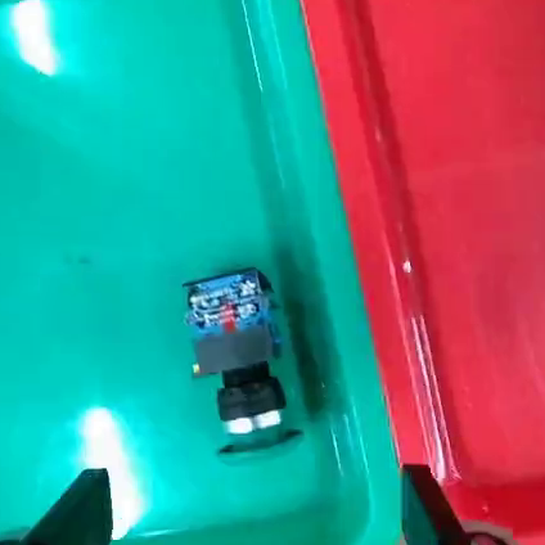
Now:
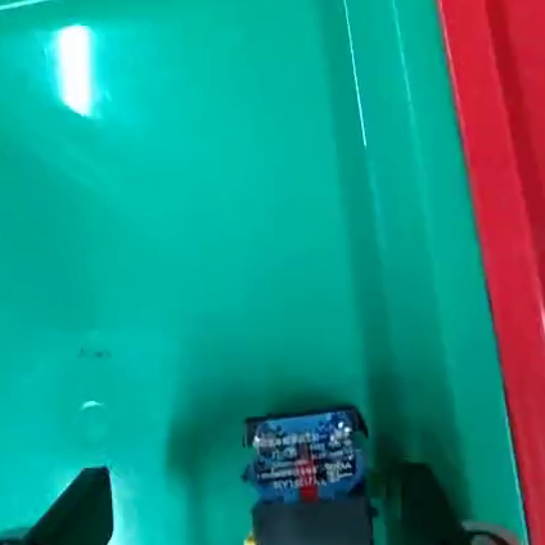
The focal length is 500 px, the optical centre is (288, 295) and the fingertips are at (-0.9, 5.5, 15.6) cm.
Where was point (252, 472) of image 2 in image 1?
[191, 318]
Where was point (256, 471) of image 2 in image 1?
[193, 317]
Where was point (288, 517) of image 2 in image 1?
[217, 343]
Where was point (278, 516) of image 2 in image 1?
[210, 343]
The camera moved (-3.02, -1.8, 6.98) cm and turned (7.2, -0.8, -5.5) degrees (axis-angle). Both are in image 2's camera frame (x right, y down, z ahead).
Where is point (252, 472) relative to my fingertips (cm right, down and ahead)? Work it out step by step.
In image 1: (191, 318)
Lens distortion: small
Without the rotation = (191, 318) rotated by (-7.2, 0.8, 5.5) degrees = (192, 372)
Parallax in y = 372 - 472 = -100 px
Pixels from centre = 372 - 295 = 77 px
Depth = (focal length * move down - pixels from centre * move ahead) / parallax = (500 * (-1.8) - 77 * 6.98) / (-100) = (-900 - 537.46) / (-100) = -1437.46 / (-100) = 14.4 cm
Right of the camera = (x - centre x) * depth / focal length = (252 - 288) * 14.4 / 500 = -1.0 cm
Down from the camera = (y - centre y) * depth / focal length = (472 - 295) * 14.4 / 500 = 5.1 cm
From the fingertips = (right, down, depth) - fingertips = (-1.0, 5.1, 14.4) - (-0.9, 5.5, 15.6) = (-0.1, -0.4, -1.2) cm
Between the fingers? yes
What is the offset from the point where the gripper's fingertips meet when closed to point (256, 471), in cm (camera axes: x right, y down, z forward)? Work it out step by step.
In image 1: (193, 317)
Lens distortion: small
Without the rotation = (193, 317) rotated by (-7.2, 0.8, 5.5) degrees = (194, 371)
Parallax in y = 371 - 471 = -100 px
Pixels from centre = 371 - 295 = 76 px
Depth = (focal length * move down - pixels from centre * move ahead) / parallax = (500 * (-1.8) - 76 * 6.98) / (-100) = (-900 - 530.48) / (-100) = -1430.48 / (-100) = 14.3 cm
Right of the camera = (x - centre x) * depth / focal length = (256 - 288) * 14.3 / 500 = -0.9 cm
Down from the camera = (y - centre y) * depth / focal length = (471 - 295) * 14.3 / 500 = 5.0 cm
From the fingertips = (right, down, depth) - fingertips = (-0.9, 5.0, 14.3) - (-0.9, 5.5, 15.6) = (0.0, -0.5, -1.3) cm
Between the fingers? yes
